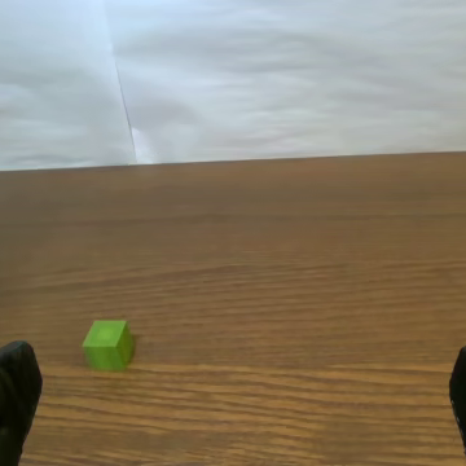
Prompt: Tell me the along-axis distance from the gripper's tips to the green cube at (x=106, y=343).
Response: 5.5 in.

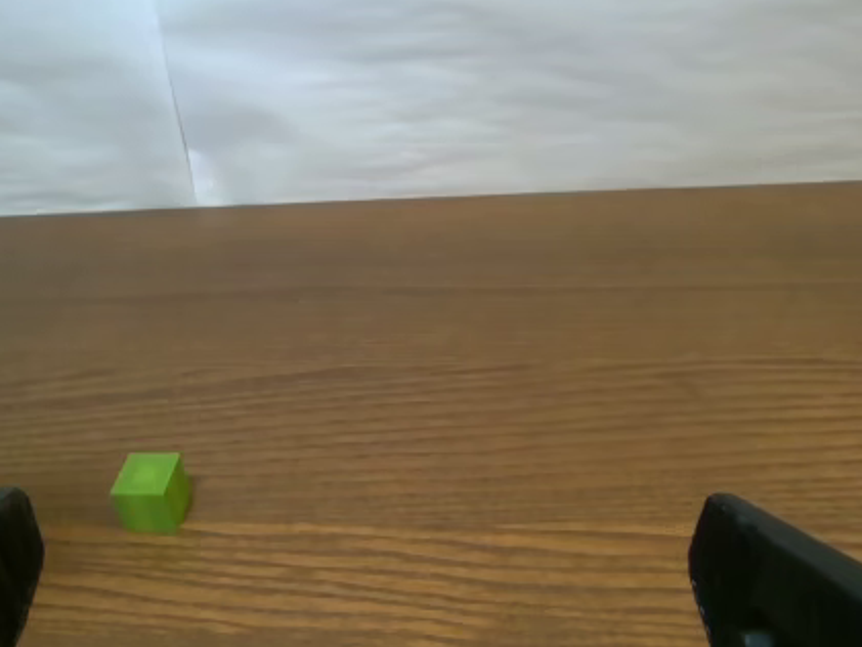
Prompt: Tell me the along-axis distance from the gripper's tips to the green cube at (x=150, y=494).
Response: 5.4 in.

